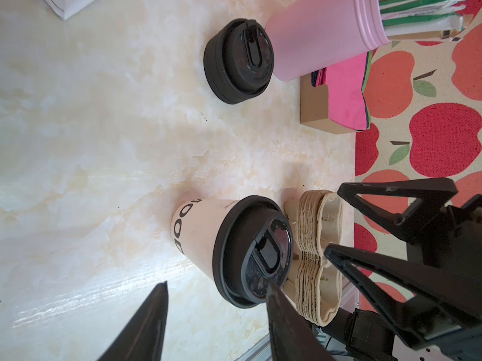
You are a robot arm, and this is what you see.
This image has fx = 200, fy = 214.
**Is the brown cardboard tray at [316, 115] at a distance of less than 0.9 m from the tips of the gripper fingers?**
yep

